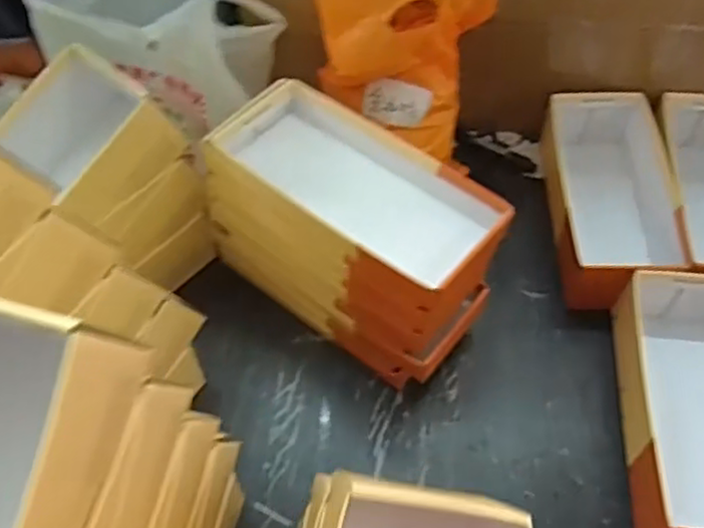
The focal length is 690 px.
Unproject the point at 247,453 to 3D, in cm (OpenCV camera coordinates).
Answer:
(-11.4, 20.6, 75.1)

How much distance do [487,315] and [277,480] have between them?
1.036ft

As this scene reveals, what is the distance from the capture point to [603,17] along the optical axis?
89.7 centimetres

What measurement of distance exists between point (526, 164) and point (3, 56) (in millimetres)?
817

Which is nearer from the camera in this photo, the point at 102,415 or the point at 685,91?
the point at 102,415

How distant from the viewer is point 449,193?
2.293 ft

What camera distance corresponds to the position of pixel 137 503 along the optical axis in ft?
1.309

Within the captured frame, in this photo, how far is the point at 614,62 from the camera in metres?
0.936

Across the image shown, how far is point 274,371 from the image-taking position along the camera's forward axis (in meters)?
0.802

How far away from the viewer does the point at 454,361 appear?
2.660ft

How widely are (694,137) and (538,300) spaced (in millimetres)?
352

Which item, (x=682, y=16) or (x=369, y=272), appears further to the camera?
(x=682, y=16)

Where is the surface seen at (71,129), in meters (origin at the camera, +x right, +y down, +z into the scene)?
(-0.296, -0.142, 0.730)

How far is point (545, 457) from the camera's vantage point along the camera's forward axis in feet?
2.435

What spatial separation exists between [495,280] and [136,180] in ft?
1.490

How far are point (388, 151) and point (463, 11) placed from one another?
0.205 m

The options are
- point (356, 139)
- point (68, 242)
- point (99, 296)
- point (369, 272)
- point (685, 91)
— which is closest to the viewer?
point (68, 242)

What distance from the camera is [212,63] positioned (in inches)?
29.80

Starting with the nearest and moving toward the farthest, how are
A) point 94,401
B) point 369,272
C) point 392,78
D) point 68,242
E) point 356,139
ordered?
point 94,401, point 68,242, point 369,272, point 356,139, point 392,78

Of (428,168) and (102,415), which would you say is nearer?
(102,415)

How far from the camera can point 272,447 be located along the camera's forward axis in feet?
2.468

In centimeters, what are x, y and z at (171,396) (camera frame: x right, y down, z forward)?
(-10.9, 8.0, 42.0)

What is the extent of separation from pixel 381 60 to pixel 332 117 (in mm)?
104
